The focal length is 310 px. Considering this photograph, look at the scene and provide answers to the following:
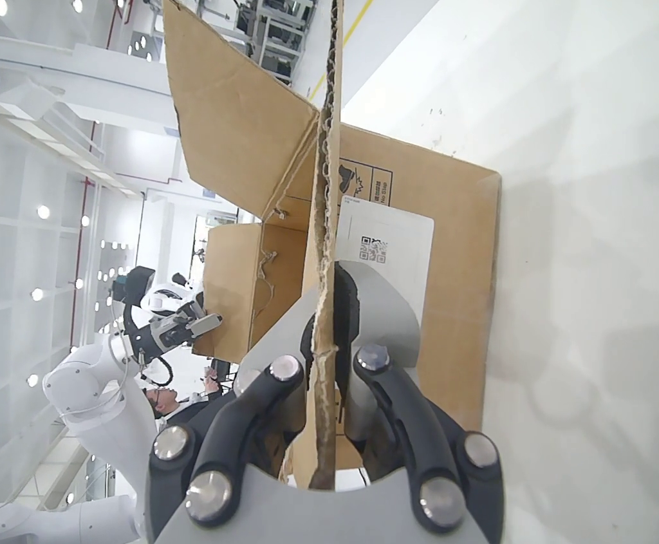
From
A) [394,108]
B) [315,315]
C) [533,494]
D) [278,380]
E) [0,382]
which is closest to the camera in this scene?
[278,380]

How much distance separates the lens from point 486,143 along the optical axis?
0.897 feet

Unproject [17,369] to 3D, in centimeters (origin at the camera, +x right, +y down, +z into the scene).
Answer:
(-602.8, 185.9, 551.3)

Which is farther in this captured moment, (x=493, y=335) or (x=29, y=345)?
(x=29, y=345)

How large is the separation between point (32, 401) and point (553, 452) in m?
8.769

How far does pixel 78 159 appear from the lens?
19.866 ft

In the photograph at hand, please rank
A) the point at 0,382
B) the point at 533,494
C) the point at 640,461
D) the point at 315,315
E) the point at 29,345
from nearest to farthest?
1. the point at 315,315
2. the point at 640,461
3. the point at 533,494
4. the point at 0,382
5. the point at 29,345

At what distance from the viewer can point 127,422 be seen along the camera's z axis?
0.470 m

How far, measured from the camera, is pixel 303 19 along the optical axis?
4396 mm

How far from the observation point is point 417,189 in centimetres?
20.7

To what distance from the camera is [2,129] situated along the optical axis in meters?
5.139

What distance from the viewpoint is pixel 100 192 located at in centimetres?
726.1

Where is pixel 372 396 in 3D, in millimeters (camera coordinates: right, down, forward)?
(11, 33, 79)

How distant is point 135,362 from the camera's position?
47.0 centimetres

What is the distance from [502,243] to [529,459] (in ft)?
0.514

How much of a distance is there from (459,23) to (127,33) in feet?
29.511

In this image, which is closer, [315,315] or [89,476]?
[315,315]

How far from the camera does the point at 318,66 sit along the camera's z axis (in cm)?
360.8

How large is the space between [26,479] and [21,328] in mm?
2942

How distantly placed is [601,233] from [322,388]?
0.623 feet

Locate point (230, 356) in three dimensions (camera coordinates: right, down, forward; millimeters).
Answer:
(-161, 133, 480)

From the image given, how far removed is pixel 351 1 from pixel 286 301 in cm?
331.2

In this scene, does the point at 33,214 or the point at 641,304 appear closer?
the point at 641,304
